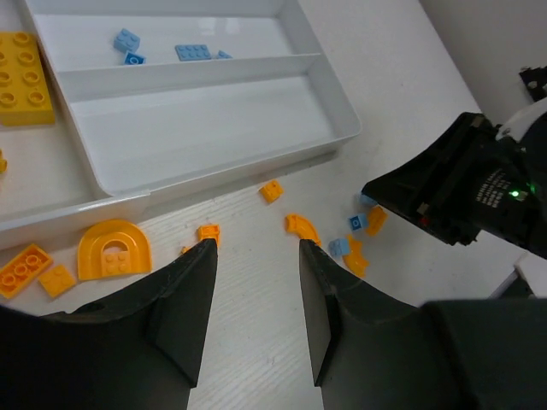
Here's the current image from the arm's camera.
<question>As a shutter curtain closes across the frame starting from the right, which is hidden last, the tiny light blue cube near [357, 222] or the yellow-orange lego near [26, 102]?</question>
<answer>the yellow-orange lego</answer>
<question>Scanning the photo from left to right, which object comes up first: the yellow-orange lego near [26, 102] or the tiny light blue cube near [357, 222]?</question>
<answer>the yellow-orange lego</answer>
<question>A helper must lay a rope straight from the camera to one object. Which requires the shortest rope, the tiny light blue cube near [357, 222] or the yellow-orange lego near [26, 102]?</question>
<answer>the yellow-orange lego</answer>
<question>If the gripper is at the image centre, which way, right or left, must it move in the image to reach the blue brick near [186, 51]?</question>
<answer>left</answer>
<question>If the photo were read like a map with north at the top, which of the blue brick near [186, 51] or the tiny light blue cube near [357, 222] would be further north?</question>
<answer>the blue brick</answer>
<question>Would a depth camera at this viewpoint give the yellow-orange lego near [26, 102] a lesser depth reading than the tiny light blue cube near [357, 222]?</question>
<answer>yes</answer>
